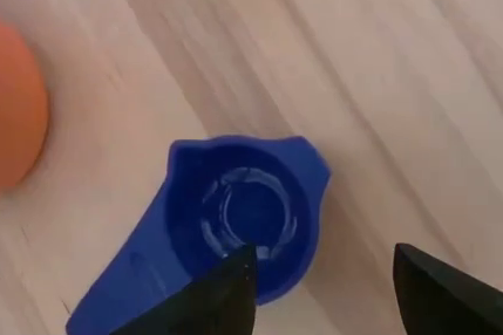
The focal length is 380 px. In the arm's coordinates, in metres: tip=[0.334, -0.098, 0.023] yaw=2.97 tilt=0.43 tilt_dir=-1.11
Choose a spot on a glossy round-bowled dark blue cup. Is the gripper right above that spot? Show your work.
Glossy round-bowled dark blue cup: pixel (229, 238)
Going straight down, the gripper lands at: (343, 241)
Error right in the image ≈ -0.041 m
Error up in the image ≈ 0.001 m
Image right, in the arm's axes = (cos(yaw), sin(yaw)) = (cos(2.97), sin(2.97)) = (-0.985, 0.171)
Image up, in the arm's axes = (-sin(yaw), cos(yaw)) = (-0.171, -0.985)
Move = error right * image right + error up * image up = -0.041 * (-0.985, 0.171) + 0.001 * (-0.171, -0.985) = (0.040, -0.008) m
New position = tip + move = (0.334, -0.098) + (0.040, -0.008) = (0.374, -0.106) m
Distance to move = sqrt(0.040^2 + (-0.008)^2) = 0.041 m
Lined up (within 0.02 m)? 0.041 >= 0.02, so no
